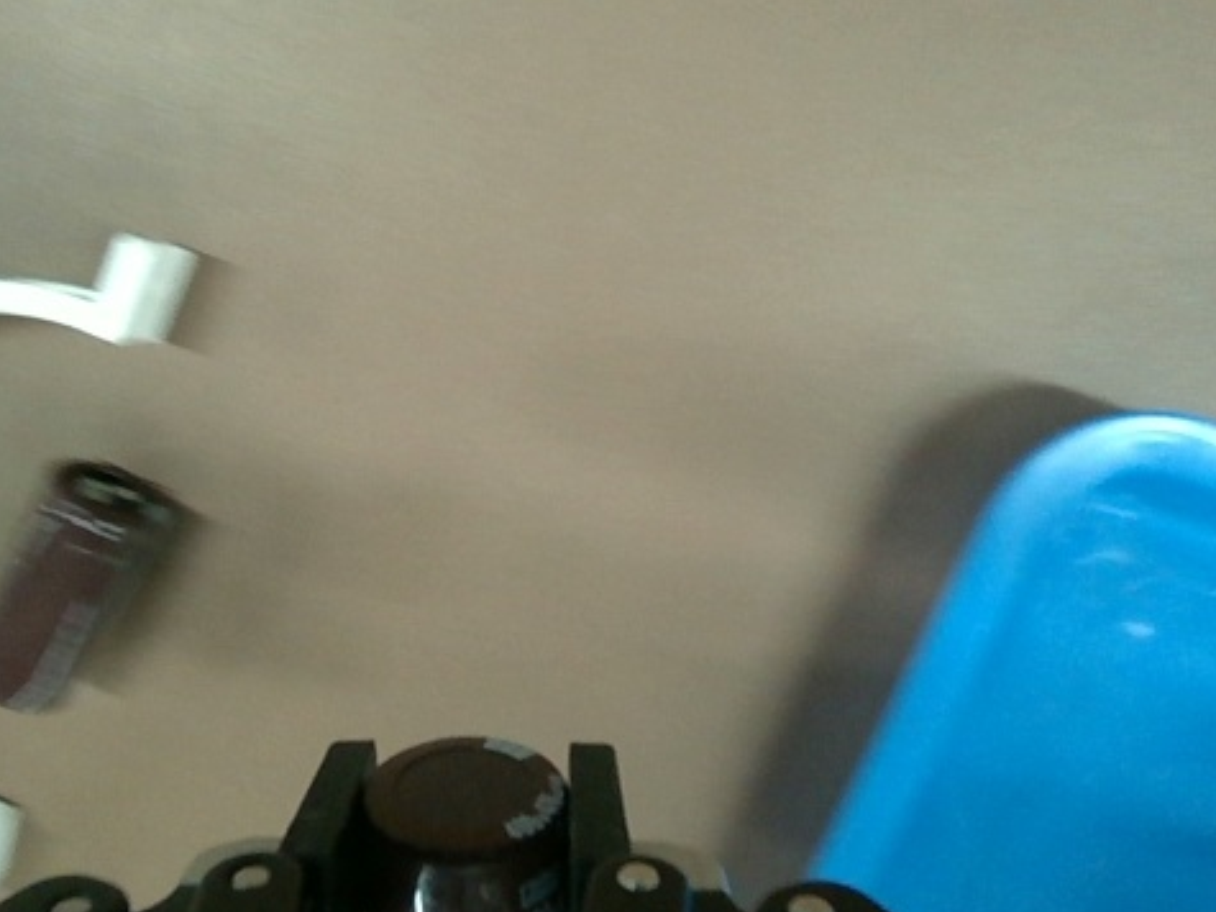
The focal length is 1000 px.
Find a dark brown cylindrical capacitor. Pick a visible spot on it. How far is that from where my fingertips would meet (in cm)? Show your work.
Where the fingertips would meet: pixel (468, 834), depth ≈ 16.4 cm
Dark brown cylindrical capacitor: pixel (103, 523), depth ≈ 24.1 cm
Forward = object depth - fingertip depth = 24.1 - 16.4 = 7.7 cm
Right of the fingertips ≈ -9.4 cm
Down from the fingertips ≈ -4.7 cm
Distance = sqrt(forward^2 + right^2 + down^2) = sqrt(7.7^2 + (-9.4)^2 + (-4.7)^2) = 13.0 cm
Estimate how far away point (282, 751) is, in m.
0.282
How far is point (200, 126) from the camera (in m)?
0.245
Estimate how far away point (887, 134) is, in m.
0.238
